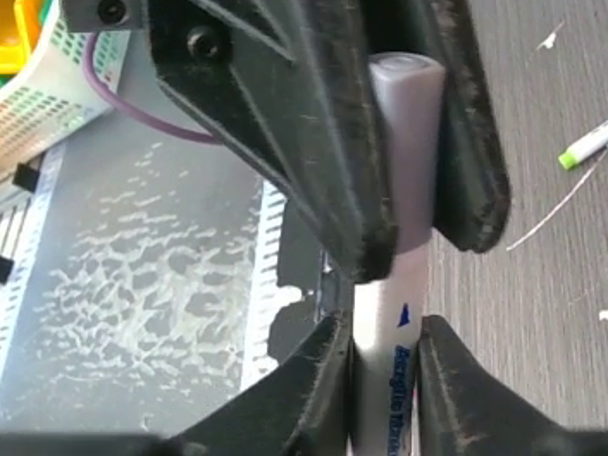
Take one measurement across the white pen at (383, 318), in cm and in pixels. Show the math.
True size: about 1.2 cm
Edges: (354, 316), (421, 321)
Size in pixels = sqrt((421 - 354)^2 + (321 - 316)^2) = 67 px
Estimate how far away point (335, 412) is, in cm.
11.2
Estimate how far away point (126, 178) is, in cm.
66.0
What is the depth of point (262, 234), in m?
0.510
